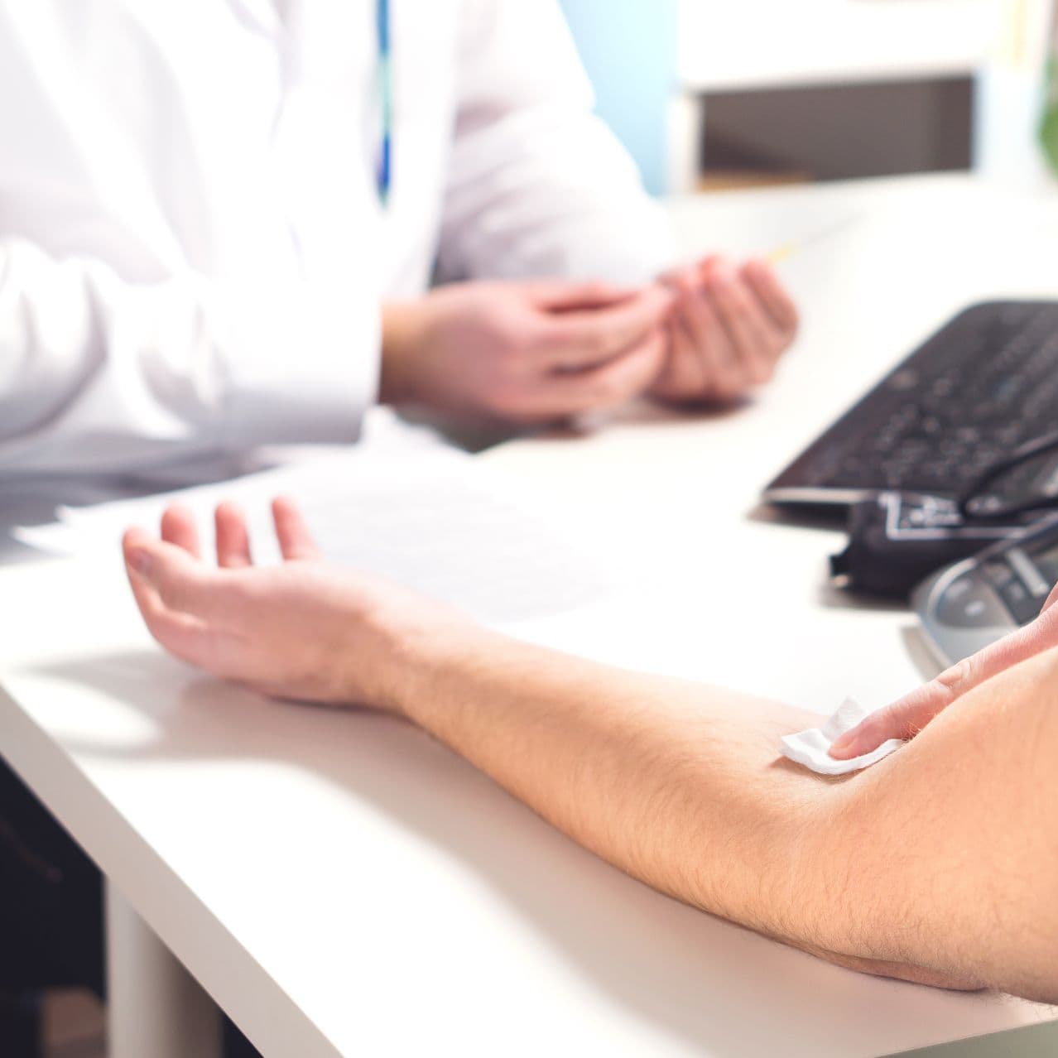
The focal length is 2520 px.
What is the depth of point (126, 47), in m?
1.24
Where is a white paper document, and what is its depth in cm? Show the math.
Location: (390, 532)
Edge pixels: (13, 532), (599, 551)
Apparent span = sqrt((599 - 13)^2 + (551 - 532)^2) = 586 px
Real span ≈ 24.6 cm
Distance from the camera = focal length * real span / apparent span = 2520 * 24.6 / 586 = 105.8 cm
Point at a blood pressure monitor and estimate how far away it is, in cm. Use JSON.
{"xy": [1035, 569], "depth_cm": 95.9}
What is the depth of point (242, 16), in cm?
128.8
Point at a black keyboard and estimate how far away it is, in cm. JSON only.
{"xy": [984, 404], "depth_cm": 119.4}
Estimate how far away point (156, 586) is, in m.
0.96
